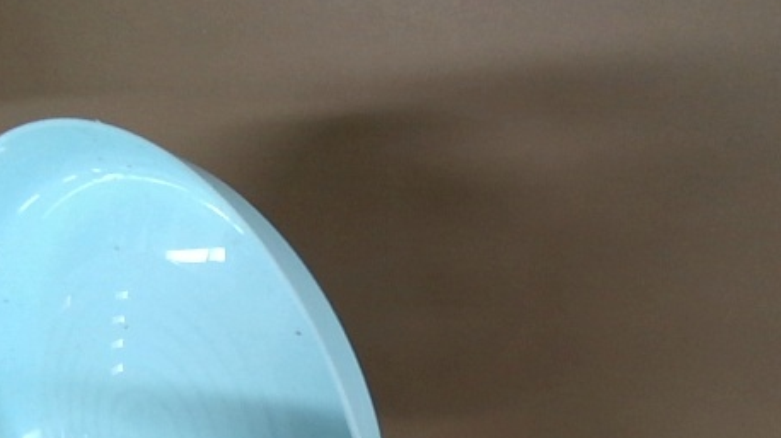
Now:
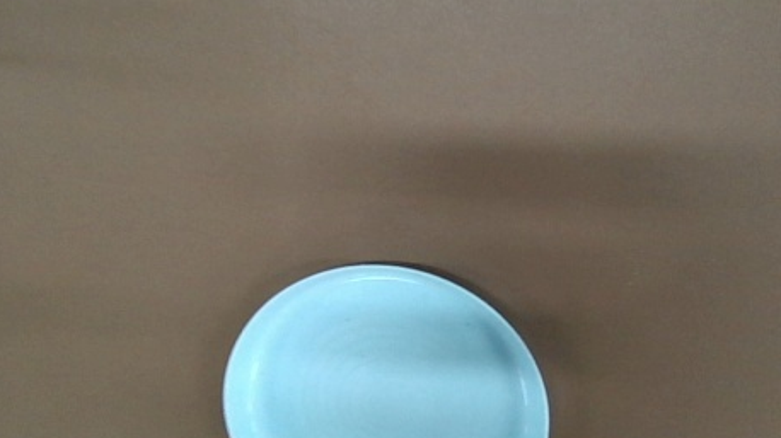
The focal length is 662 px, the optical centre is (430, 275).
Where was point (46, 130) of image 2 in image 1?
hidden
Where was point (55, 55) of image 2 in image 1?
[160, 79]
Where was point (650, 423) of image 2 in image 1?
[743, 350]
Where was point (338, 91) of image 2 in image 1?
[432, 80]
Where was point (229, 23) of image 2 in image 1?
[323, 28]
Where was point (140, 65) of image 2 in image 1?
[242, 78]
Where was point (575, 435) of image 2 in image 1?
[674, 369]
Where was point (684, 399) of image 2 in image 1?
[773, 325]
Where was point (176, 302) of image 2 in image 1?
hidden
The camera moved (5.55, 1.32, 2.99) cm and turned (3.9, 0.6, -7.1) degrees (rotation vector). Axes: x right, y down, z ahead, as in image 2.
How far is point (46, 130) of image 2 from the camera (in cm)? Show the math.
Same point in image 1: hidden, so can't triangulate
Depth ≈ 36.1 cm
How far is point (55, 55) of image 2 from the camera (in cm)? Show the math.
Same point in image 1: (160, 79)
Lens distortion: small
With the camera's turn undone = (160, 79) rotated by (-3.9, -0.6, 7.1) degrees = (180, 95)
Disparity in x = 180 - 55 = 125 px
Pixels from centre = 180 - 430 = -250 px
Depth = (focal length * move right - pixels from centre * move ahead) / disparity = (662 * 5.55 - (-250) * 2.99) / 125 = (3674.1 - (-747.5)) / 125 = 4421.6 / 125 = 35.4 cm
